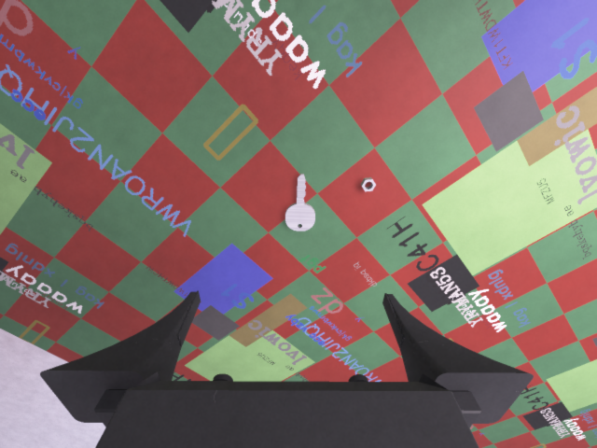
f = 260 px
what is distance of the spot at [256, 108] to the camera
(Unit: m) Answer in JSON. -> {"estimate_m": 0.186}
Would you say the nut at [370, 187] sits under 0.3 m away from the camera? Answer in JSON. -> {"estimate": true}
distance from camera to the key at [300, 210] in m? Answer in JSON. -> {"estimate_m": 0.220}
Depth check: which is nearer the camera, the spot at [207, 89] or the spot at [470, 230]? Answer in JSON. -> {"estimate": "spot at [207, 89]"}
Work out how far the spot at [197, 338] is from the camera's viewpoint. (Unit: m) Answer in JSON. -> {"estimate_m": 0.296}
